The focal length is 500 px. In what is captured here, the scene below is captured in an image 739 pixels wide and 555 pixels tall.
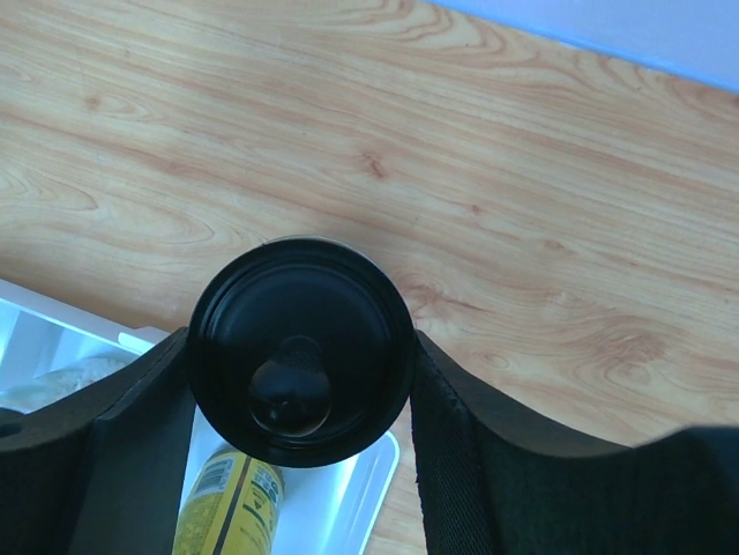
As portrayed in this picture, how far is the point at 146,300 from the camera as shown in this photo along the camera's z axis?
24.9 cm

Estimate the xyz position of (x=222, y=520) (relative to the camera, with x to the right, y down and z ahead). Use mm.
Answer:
(-55, 91, 181)

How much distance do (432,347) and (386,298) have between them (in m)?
0.017

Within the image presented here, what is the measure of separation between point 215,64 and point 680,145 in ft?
0.803

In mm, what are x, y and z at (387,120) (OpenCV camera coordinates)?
(9, -81, 257)

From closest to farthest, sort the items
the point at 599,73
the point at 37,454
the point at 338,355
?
the point at 37,454 < the point at 338,355 < the point at 599,73

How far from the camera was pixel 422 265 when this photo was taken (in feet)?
0.857

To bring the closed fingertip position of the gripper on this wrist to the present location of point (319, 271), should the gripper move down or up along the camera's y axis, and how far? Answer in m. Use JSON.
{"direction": "up", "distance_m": 0.020}

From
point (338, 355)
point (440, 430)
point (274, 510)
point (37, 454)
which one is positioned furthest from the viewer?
point (274, 510)

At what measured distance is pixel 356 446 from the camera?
0.440ft

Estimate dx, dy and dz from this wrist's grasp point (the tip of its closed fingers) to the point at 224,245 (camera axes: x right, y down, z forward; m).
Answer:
(-0.055, -0.035, 0.104)

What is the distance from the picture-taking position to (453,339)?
0.264 m

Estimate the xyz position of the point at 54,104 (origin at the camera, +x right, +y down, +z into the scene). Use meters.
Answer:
(-0.163, -0.090, 0.241)

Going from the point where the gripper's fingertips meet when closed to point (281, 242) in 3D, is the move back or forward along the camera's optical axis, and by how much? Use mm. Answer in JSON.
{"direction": "back", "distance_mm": 18}

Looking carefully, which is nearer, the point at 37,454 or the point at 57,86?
the point at 37,454

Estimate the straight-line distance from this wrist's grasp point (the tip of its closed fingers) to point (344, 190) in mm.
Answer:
126

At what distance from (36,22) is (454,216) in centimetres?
23.9

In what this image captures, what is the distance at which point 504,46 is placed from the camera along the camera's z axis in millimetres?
261

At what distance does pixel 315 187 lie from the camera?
0.836 ft

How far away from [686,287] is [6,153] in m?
0.362

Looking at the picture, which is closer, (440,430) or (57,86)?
(440,430)

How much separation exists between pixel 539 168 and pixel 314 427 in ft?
0.687

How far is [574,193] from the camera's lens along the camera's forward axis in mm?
267

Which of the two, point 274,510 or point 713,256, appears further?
point 713,256

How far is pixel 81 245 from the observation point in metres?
0.245

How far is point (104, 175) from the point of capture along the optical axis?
245mm

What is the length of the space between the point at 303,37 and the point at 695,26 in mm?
199
